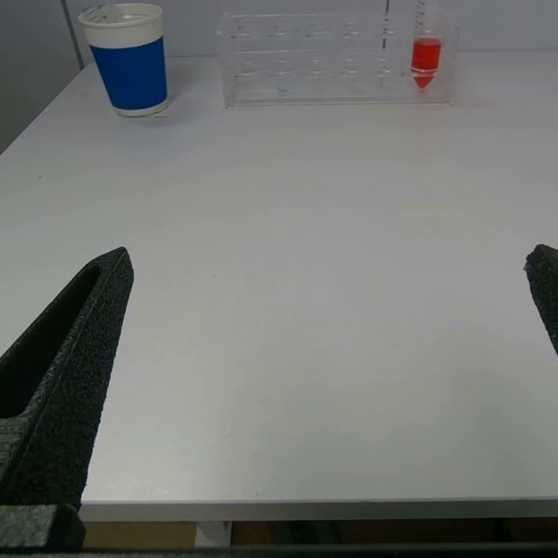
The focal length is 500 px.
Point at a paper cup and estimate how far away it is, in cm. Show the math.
Pixel: (125, 41)
Edge pixels: (96, 62), (164, 57)
Span in the image = √((164 - 96)² + (62 - 57)²) = 68 px
Actual span ≈ 6.4 cm
Distance = focal length × actual span / span in the image = 500 × 6.4 / 68 = 47.1 cm
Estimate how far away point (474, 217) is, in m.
0.37
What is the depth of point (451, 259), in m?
0.33
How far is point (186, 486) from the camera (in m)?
0.22
